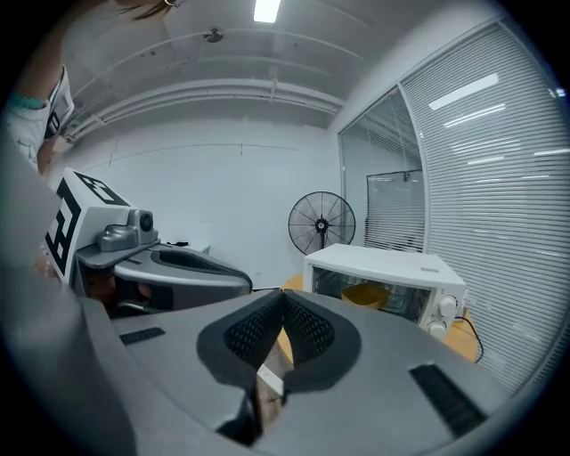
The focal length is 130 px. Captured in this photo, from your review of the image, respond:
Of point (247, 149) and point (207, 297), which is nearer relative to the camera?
point (207, 297)

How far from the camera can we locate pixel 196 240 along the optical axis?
1647 millimetres

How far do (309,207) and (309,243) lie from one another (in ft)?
1.438

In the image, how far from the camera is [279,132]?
1803 mm

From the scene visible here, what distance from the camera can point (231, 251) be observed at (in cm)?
174.4

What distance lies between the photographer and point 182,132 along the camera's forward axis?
150.6cm

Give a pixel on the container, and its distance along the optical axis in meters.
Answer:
[368, 294], 0.453 meters

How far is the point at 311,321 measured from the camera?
70 millimetres

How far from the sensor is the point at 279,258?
1.874 metres

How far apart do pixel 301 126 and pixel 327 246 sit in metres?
1.893

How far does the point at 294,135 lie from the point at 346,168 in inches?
37.31

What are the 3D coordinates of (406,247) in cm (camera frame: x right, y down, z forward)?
(104.0, 18.6, 92.0)

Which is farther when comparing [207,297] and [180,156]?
[180,156]

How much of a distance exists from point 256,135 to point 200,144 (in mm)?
828

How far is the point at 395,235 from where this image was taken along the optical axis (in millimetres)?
1055

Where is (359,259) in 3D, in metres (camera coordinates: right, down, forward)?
(0.214, 0.099, 0.356)

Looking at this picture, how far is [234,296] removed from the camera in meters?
0.095

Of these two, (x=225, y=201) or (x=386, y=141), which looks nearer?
(x=386, y=141)
